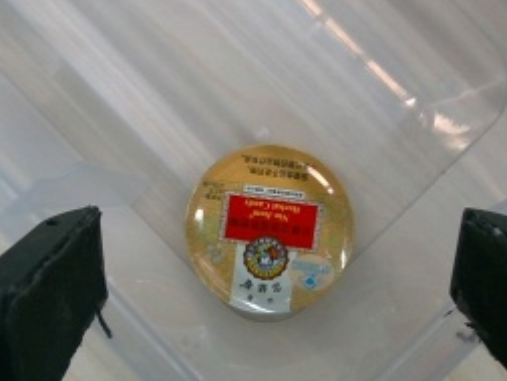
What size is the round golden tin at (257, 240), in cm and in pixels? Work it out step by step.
Real size ≈ 6.8 cm
Edge pixels: (210, 289), (329, 169)
Size in the image = √((329 - 210)² + (289 - 169)²) = 169 px
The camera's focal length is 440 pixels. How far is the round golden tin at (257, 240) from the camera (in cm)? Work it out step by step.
Depth = focal length × real size / size in the image = 440 × 6.8 / 169 = 17.7 cm
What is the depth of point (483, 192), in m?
0.20
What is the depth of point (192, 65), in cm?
20.4
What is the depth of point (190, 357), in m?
0.20
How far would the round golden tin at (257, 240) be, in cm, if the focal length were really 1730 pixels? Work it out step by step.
Depth = focal length × real size / size in the image = 1730 × 6.8 / 169 = 69.6 cm
